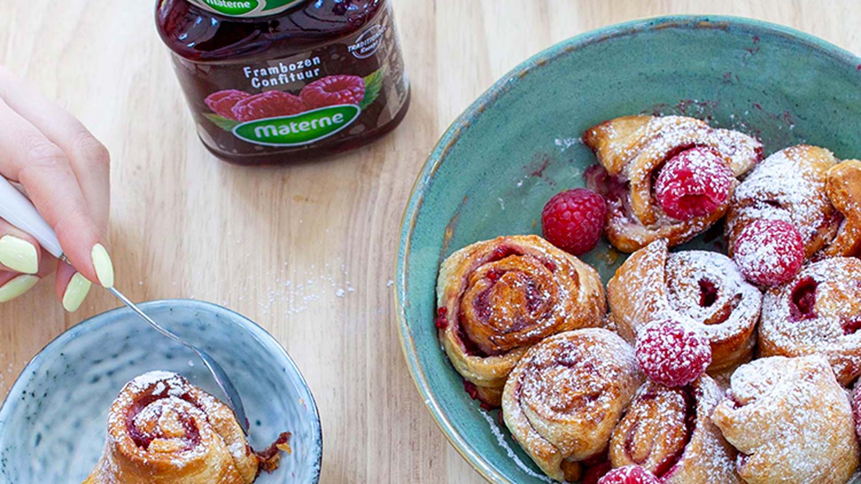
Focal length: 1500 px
Input: Does the fresh raspberry at pixel (693,184) sit beyond the 280 millimeters mark from the camera?
Output: yes
Input: what depth is the jam-filled pastry roll at pixel (671,163) at
Output: approx. 457 millimeters
Input: Please determine how far apart the green oval logo at pixel (299,127) and the jam-filled pastry roll at pixel (671,163) are.
Output: approx. 121 millimeters
Input: Could you work out the distance between the fresh raspberry at pixel (693,184) and the surface at (284,49)?
Output: approx. 130 millimeters
Input: Please report the distance between the lens and the green oval logo at pixel (299,127).
Output: approx. 486 millimeters
